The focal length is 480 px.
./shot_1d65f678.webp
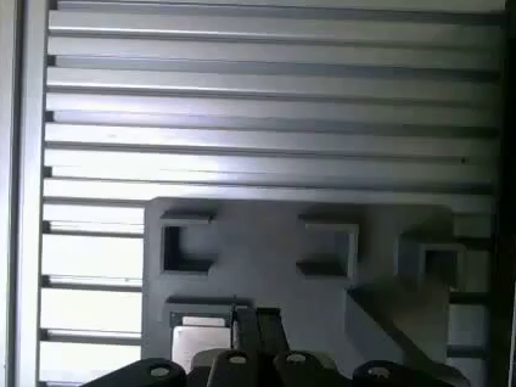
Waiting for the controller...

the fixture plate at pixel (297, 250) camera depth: 34.2cm
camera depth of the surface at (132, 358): 34.5cm
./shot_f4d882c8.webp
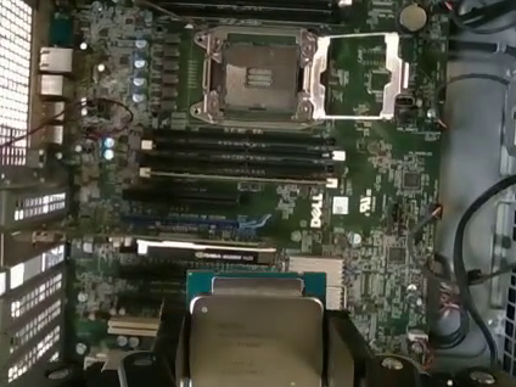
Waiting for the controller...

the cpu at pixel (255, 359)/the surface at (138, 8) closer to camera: The cpu at pixel (255, 359)
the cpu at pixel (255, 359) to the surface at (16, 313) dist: 19.7cm
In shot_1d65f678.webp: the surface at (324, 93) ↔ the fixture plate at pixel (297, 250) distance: 11.2cm
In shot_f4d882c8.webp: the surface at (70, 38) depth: 35.5cm
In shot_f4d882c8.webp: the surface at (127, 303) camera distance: 37.5cm
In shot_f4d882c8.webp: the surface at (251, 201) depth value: 37.8cm
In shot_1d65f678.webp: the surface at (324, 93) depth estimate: 34.3cm
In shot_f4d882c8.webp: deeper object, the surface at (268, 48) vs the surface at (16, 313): The surface at (268, 48)
